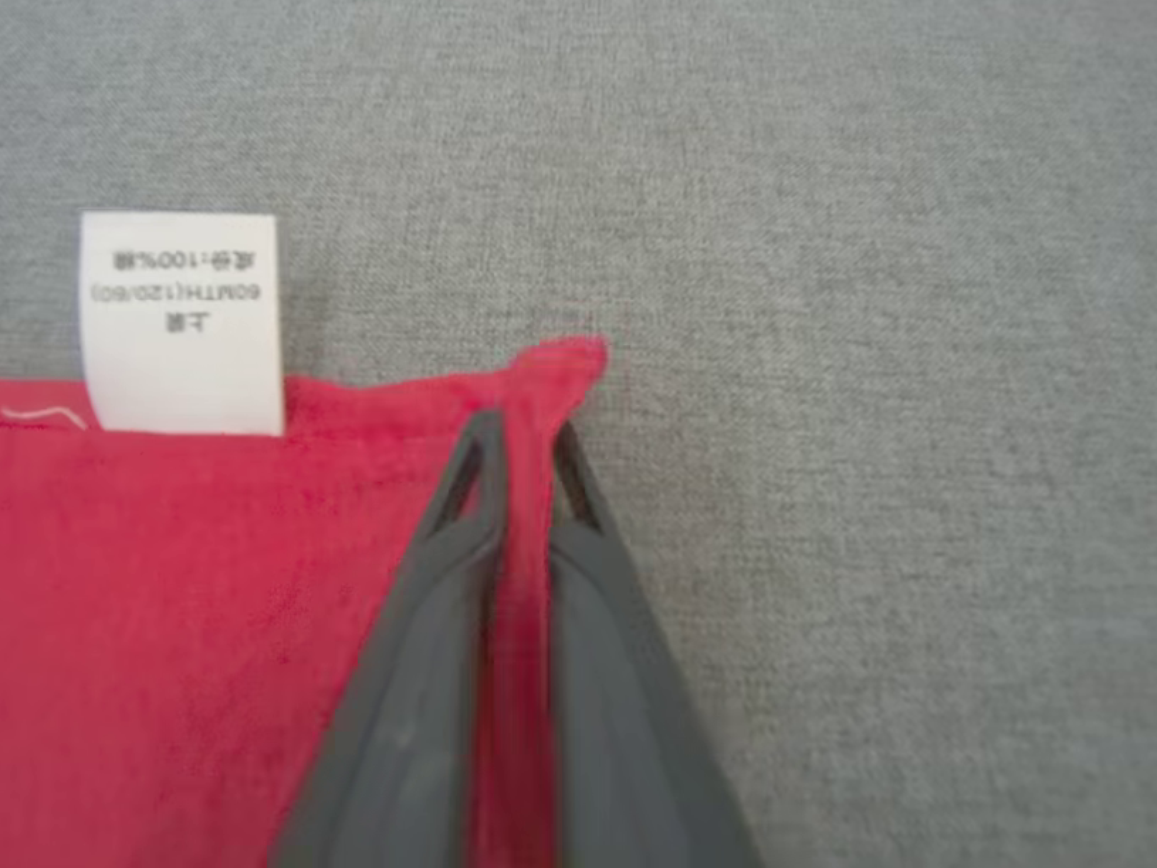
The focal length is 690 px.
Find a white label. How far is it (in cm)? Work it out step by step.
Location: (176, 269)
Edge pixels: (80, 323), (278, 323)
Span in pixels = 278 - 80 = 198 px
Physical span ~ 2.6 cm
Distance from the camera = focal length * physical span / span in pixels = 690 * 2.6 / 198 = 9.1 cm
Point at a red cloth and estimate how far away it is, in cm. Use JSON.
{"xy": [0, 628], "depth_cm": 9.5}
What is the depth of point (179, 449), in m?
0.107
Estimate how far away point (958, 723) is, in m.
0.087
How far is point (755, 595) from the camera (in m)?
0.095
